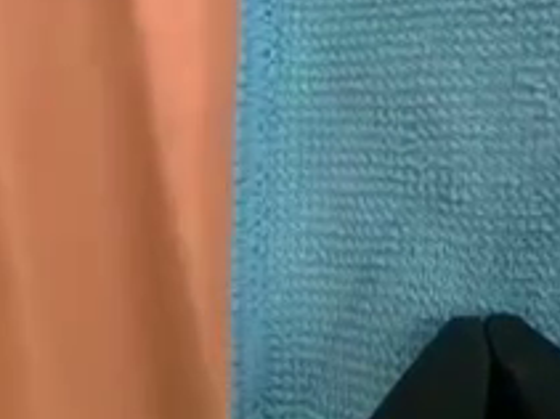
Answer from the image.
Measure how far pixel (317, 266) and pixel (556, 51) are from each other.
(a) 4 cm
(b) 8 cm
a
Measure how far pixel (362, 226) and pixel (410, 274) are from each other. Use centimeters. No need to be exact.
1 cm
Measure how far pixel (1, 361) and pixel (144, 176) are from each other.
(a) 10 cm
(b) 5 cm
b
